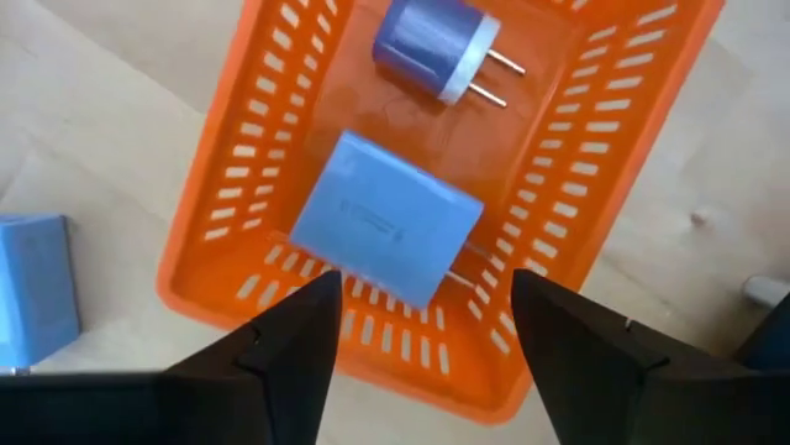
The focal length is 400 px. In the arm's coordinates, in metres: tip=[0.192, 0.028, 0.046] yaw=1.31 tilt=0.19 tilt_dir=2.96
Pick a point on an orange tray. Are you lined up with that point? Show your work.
Orange tray: pixel (599, 199)
Spot straight below the gripper: (427, 267)
Error right in the picture: about 0.045 m
Error up in the picture: about 0.024 m
Picture right, in the arm's axes = (cos(yaw), sin(yaw)) = (cos(1.31), sin(1.31)) = (0.258, 0.966)
Picture up, in the arm's axes = (-sin(yaw), cos(yaw)) = (-0.966, 0.258)
Move = error right * picture right + error up * picture up = 0.045 * (0.258, 0.966) + 0.024 * (-0.966, 0.258) = (-0.012, 0.050) m
New position = tip + move = (0.192, 0.028) + (-0.012, 0.050) = (0.180, 0.078) m
Distance to move = sqrt((-0.012)^2 + 0.050^2) = 0.051 m
Lined up (within 0.02 m)? 0.051 >= 0.02, so no
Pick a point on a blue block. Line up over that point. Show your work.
Blue block: pixel (385, 219)
Spot straight below the gripper: (427, 267)
Error right in the picture: about -0.014 m
Error up in the picture: about 0.016 m
Picture right, in the arm's axes = (cos(yaw), sin(yaw)) = (cos(1.31), sin(1.31)) = (0.258, 0.966)
Picture up, in the arm's axes = (-sin(yaw), cos(yaw)) = (-0.966, 0.258)
Move = error right * picture right + error up * picture up = -0.014 * (0.258, 0.966) + 0.016 * (-0.966, 0.258) = (-0.019, -0.009) m
New position = tip + move = (0.192, 0.028) + (-0.019, -0.009) = (0.173, 0.019) m
Distance to move = sqrt((-0.019)^2 + (-0.009)^2) = 0.021 m
Lined up before moving (within 0.02 m)? 0.021 >= 0.02, so no
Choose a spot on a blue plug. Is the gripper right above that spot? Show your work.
Blue plug: pixel (432, 46)
Spot straight below the gripper: (427, 267)
Error right in the picture: about 0.000 m
Error up in the picture: about 0.068 m
Picture right, in the arm's axes = (cos(yaw), sin(yaw)) = (cos(1.31), sin(1.31)) = (0.258, 0.966)
Picture up, in the arm's axes = (-sin(yaw), cos(yaw)) = (-0.966, 0.258)
Move = error right * picture right + error up * picture up = 0.000 * (0.258, 0.966) + 0.068 * (-0.966, 0.258) = (-0.066, 0.018) m
New position = tip + move = (0.192, 0.028) + (-0.066, 0.018) = (0.126, 0.046) m
Distance to move = sqrt((-0.066)^2 + 0.018^2) = 0.068 m
Lined up (within 0.02 m)? 0.068 >= 0.02, so no
